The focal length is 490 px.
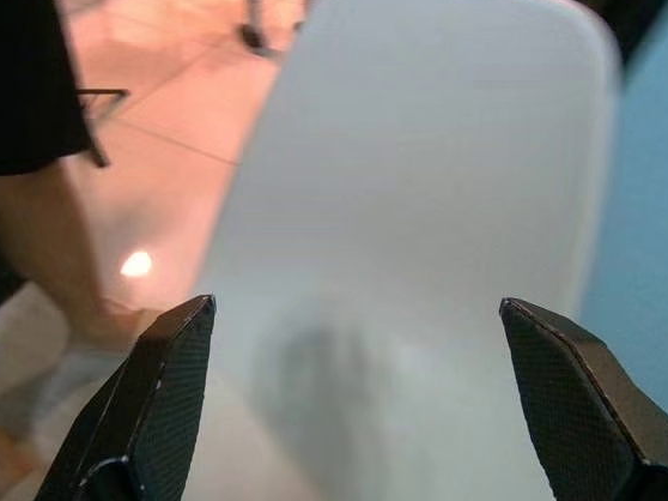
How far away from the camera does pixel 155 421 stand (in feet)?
0.244

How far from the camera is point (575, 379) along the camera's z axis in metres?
0.082

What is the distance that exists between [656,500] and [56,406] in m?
0.994

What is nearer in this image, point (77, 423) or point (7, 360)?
point (77, 423)

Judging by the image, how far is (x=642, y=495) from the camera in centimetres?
6.9

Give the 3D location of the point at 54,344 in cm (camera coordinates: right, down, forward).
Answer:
(-55.0, 18.5, 93.6)

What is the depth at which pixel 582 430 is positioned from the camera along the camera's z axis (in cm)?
7.9

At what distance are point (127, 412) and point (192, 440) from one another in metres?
0.022

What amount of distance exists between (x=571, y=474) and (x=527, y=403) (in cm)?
2.0

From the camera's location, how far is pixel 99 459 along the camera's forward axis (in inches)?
2.56

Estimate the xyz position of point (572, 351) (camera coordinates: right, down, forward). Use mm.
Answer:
(41, 17, 85)

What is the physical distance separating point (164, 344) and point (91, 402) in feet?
0.048

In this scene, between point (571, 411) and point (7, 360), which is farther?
point (7, 360)

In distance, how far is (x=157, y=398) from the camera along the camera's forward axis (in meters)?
0.076

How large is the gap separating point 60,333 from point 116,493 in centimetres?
103.6

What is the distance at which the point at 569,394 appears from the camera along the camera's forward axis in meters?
0.083

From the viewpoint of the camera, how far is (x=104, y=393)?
74 millimetres

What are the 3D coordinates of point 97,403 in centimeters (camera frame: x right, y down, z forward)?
(-3.6, 2.3, 7.3)

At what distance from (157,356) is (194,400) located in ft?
0.053

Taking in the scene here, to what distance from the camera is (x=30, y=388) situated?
0.874 m
